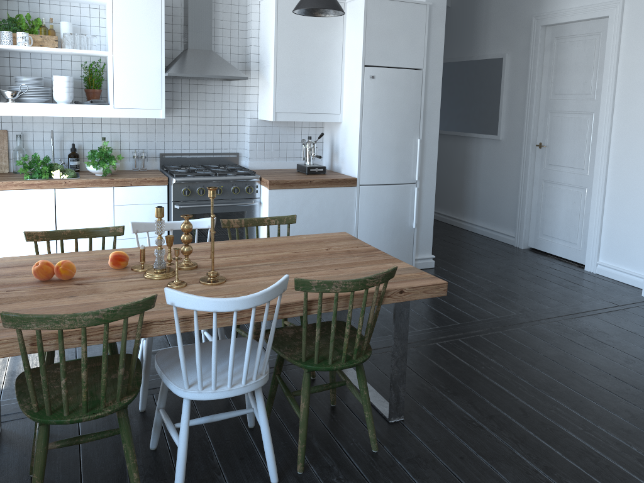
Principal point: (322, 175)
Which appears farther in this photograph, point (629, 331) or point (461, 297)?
point (461, 297)

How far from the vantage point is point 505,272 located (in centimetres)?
510

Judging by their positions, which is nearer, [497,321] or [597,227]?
[497,321]

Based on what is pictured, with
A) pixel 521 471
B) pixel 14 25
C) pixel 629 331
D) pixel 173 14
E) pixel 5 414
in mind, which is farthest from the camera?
pixel 173 14

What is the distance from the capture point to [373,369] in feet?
10.3

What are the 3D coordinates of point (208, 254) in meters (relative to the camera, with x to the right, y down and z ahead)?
(-0.57, 0.40, 2.80)

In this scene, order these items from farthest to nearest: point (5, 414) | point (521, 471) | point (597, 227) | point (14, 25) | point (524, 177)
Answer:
point (524, 177) → point (597, 227) → point (14, 25) → point (5, 414) → point (521, 471)

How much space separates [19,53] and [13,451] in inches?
119

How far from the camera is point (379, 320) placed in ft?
12.7

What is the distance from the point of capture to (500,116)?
6.24 m

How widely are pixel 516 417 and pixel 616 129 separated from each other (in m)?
3.24

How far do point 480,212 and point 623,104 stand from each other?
217 centimetres

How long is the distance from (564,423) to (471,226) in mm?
4176

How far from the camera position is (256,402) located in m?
2.37

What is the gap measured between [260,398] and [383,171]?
9.25 feet

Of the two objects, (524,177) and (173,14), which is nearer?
(173,14)

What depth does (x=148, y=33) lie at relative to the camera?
4253 millimetres

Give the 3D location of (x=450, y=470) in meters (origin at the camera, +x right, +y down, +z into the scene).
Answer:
(0.53, 1.22, 2.30)

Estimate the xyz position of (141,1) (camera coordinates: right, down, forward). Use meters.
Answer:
(-1.37, -1.32, 4.21)

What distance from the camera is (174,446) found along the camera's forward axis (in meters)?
2.39

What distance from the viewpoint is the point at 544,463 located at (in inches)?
92.6

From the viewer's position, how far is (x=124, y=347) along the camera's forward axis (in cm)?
185

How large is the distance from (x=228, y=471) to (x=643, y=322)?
3.21 m
